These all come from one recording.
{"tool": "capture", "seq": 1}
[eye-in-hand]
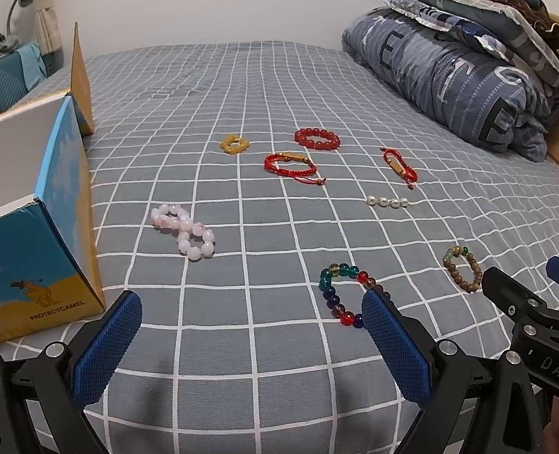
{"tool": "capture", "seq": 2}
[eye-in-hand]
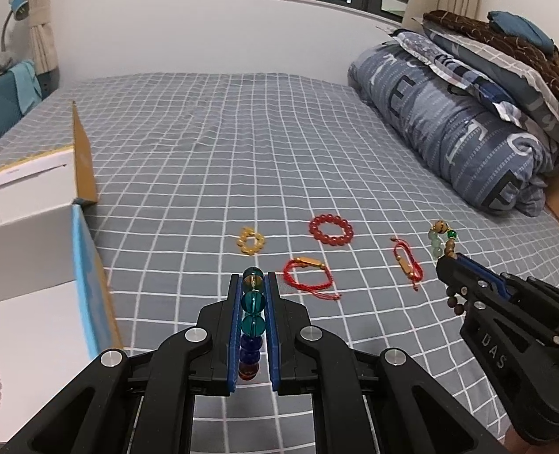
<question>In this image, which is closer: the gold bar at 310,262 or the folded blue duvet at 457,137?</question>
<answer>gold bar</answer>
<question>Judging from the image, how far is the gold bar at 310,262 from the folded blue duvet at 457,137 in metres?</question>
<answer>0.536</answer>
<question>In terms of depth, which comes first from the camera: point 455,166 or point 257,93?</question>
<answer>point 455,166</answer>
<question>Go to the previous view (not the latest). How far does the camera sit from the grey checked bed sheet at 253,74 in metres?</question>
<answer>0.777</answer>
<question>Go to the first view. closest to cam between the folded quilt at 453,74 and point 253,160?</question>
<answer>point 253,160</answer>
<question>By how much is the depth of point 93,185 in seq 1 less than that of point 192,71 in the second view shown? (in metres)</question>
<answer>0.712</answer>
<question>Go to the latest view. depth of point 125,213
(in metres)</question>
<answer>0.398</answer>
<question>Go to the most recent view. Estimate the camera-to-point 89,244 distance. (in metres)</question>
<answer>0.236</answer>
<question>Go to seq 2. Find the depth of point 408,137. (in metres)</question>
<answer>0.785</answer>
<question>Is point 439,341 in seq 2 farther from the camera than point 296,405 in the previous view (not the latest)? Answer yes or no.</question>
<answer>Yes</answer>
